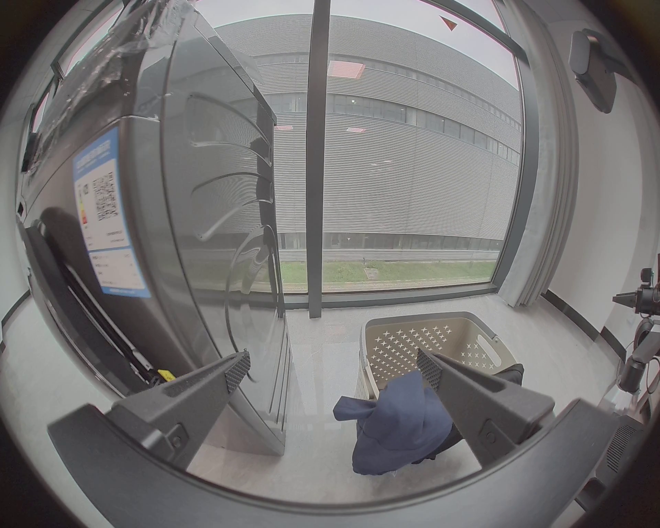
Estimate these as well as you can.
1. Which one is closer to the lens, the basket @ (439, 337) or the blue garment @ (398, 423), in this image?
That's the blue garment.
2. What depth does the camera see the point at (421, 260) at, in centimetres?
The camera is 104.1 cm from the point at (421, 260).
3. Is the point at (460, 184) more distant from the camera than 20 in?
yes
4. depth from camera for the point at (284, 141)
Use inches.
I'd say 26.2 in.
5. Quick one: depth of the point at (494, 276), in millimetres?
1167 mm or so.
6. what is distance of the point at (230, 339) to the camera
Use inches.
7.3 in, roughly.
